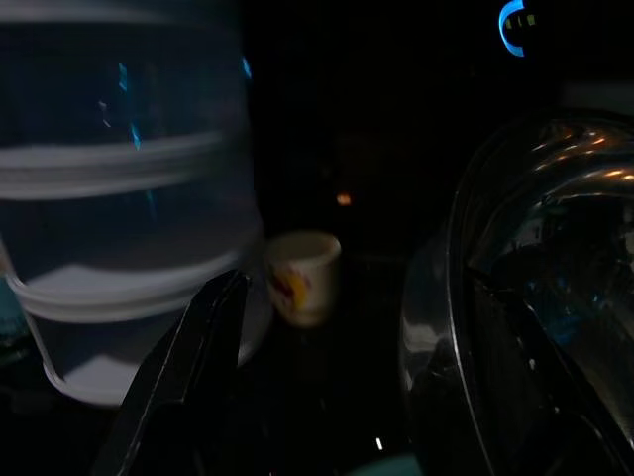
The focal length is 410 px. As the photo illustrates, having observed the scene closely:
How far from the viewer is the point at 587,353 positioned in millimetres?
152

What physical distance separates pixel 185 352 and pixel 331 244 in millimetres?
381

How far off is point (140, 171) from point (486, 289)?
0.263 m

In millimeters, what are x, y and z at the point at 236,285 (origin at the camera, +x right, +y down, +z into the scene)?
(-20, 12, 96)

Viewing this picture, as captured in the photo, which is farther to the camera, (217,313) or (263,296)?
(263,296)

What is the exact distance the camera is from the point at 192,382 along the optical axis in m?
0.068

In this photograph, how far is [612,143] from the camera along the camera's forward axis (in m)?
0.144

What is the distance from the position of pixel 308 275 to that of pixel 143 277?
0.513 ft

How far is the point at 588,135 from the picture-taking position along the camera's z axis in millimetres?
143

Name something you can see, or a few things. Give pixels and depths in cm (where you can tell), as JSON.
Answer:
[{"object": "big water jug", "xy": [118, 199]}, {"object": "small printed cup", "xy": [302, 276], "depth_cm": 40.8}]

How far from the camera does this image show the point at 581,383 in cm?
6.8

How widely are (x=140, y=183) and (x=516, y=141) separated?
25.0cm

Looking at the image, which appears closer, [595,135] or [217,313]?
[217,313]

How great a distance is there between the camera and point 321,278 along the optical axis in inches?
16.21

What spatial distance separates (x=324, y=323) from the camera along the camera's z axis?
1.439 ft

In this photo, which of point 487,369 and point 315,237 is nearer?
point 487,369

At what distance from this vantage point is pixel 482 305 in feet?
0.280

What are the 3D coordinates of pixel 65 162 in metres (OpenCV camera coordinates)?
(-0.165, -0.047, 0.257)
